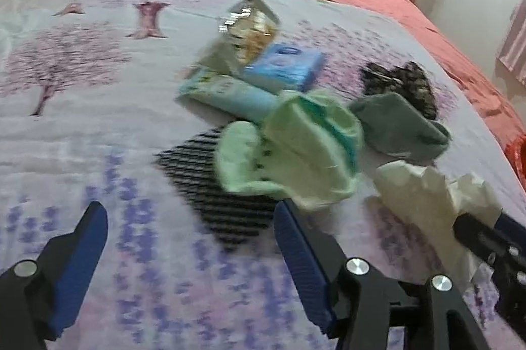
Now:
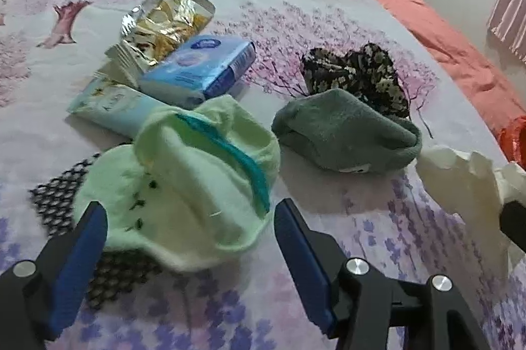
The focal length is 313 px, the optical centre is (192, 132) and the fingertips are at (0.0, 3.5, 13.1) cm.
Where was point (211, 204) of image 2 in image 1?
[329, 160]
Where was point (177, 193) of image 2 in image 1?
[298, 155]
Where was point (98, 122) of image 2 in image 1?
[210, 103]
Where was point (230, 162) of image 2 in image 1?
[334, 133]
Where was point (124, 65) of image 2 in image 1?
[227, 60]
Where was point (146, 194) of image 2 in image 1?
[263, 160]
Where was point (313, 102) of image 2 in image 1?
[377, 100]
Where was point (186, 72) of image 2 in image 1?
[282, 70]
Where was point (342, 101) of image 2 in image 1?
[397, 102]
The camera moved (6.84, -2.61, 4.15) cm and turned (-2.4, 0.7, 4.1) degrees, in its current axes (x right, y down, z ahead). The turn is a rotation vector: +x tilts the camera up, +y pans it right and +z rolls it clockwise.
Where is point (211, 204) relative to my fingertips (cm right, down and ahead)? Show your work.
Match in image 1: (329, 160)
Lens distortion: too large to triangulate
Depth by eye ≈ 12.3 cm
Right of the camera = (x − centre x) × depth / focal length = (211 − 192) × 12.3 / 313 = 0.7 cm
Down from the camera = (y − centre y) × depth / focal length = (204 − 132) × 12.3 / 313 = 2.8 cm
Offset = (right, down, depth) − fingertips = (0.7, 2.8, 12.3) − (0.0, 3.5, 13.1) = (0.7, -0.7, -0.8) cm
Between the fingers? yes
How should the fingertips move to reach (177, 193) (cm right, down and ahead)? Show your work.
Match in image 1: (298, 155)
Lens distortion: small
Without the rotation = (298, 155) rotated by (2.4, -0.7, -4.1) degrees = (294, 134)
Shift in x = 294 − 177 = 117 px
Pixels from centre = 294 − 192 = 102 px
Depth = (focal length × move right − pixels from centre × move ahead) / shift = (313 × 6.84 − 102 × 4.15) / 117 = (2140.92 − 423.3) / 117 = 1717.62 / 117 = 14.7 cm
Right of the camera = (x − centre x) × depth / focal length = (177 − 192) × 14.7 / 313 = -0.7 cm
Down from the camera = (y − centre y) × depth / focal length = (193 − 132) × 14.7 / 313 = 2.9 cm
Offset = (right, down, depth) − fingertips = (-0.7, 2.9, 14.7) − (0.0, 3.5, 13.1) = (-0.7, -0.6, 1.6) cm
Between the fingers? no
